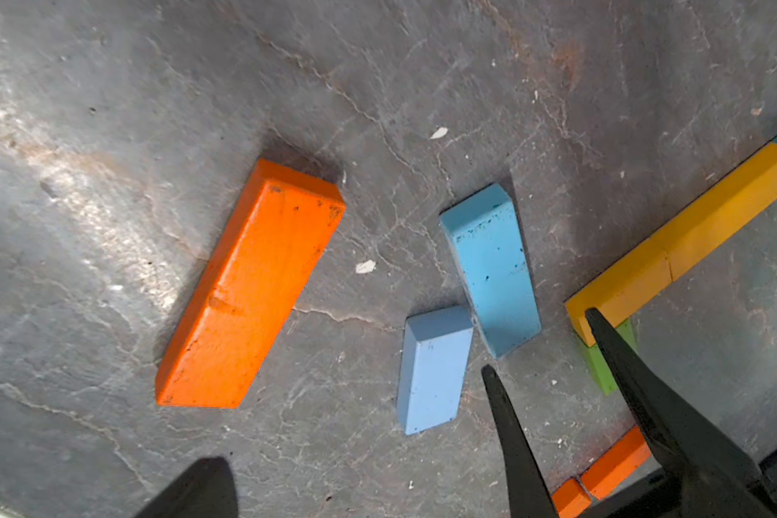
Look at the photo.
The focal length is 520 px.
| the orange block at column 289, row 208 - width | 31 mm |
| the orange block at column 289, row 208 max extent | 90 mm |
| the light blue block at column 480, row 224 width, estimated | 29 mm |
